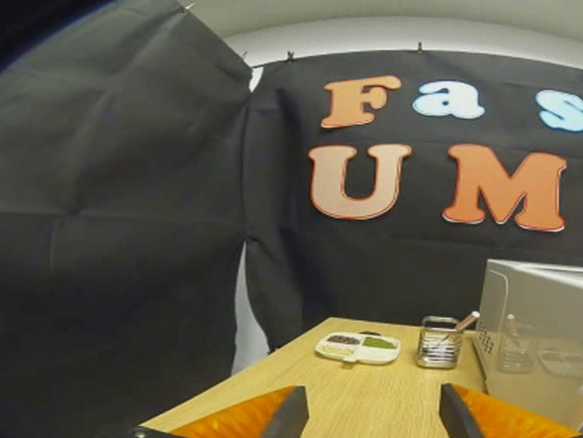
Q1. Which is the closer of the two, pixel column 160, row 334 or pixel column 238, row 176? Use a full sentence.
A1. Between pixel column 160, row 334 and pixel column 238, row 176, the one more in the foreground is pixel column 160, row 334.

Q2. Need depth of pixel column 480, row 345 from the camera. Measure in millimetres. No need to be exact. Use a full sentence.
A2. The z-distance from the camera to pixel column 480, row 345 is 498mm.

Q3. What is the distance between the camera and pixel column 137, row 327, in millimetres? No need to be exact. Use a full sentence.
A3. From the lens, pixel column 137, row 327 is about 714mm away.

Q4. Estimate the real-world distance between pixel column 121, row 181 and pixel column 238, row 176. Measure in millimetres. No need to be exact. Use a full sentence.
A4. The actual distance between pixel column 121, row 181 and pixel column 238, row 176 is close to 508mm.

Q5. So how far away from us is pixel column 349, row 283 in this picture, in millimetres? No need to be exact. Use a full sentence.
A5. Looking through the camera, pixel column 349, row 283 is about 950mm away.

